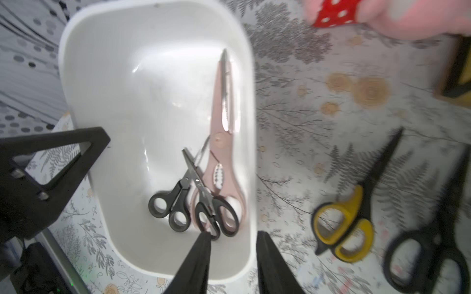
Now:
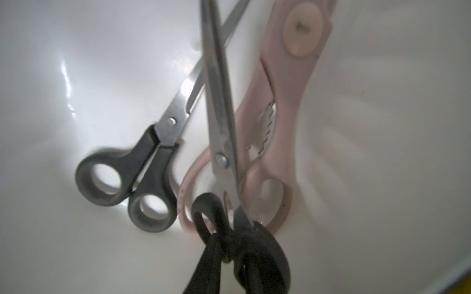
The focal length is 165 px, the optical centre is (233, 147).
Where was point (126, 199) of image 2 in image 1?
[168, 214]
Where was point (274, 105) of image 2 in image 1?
[220, 164]
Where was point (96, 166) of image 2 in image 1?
[156, 199]
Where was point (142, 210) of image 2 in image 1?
[175, 221]
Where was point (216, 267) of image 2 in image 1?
on the gripper
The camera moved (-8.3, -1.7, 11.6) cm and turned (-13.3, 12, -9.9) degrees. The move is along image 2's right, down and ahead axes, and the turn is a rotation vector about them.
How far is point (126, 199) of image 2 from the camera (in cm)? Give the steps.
Match in image 1: (168, 214)
Lens distortion: small
Without the rotation = (168, 214) rotated by (13.3, -12, 9.9) degrees = (121, 162)
Disparity in y = 162 - 199 = -37 px
Pixels from centre = 162 - 147 = 15 px
Depth = (focal length * move down - pixels from centre * move ahead) / disparity = (165 * (-1.7) - 15 * 11.6) / (-37) = (-280.5 - 174) / (-37) = -454.5 / (-37) = 12.3 cm
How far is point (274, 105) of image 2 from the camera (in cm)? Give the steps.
Match in image 1: (220, 164)
Lens distortion: small
Without the rotation = (220, 164) rotated by (13.3, -12, 9.9) degrees = (184, 120)
Disparity in x = 184 - 274 = -90 px
Pixels from centre = 184 - 233 = -49 px
Depth = (focal length * move right - pixels from centre * move ahead) / disparity = (165 * (-8.3) - (-49) * 11.6) / (-90) = (-1369.5 - (-568.4)) / (-90) = -801.1 / (-90) = 8.9 cm
